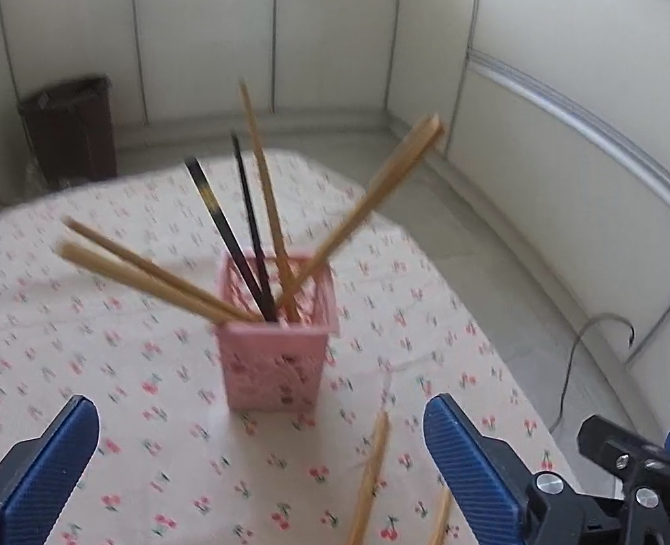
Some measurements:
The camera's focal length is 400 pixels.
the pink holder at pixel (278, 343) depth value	9.3 in.
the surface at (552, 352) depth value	28.9 in.
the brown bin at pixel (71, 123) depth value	29.8 in.
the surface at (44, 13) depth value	28.5 in.
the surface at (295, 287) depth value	10.9 in.
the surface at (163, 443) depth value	10.3 in.
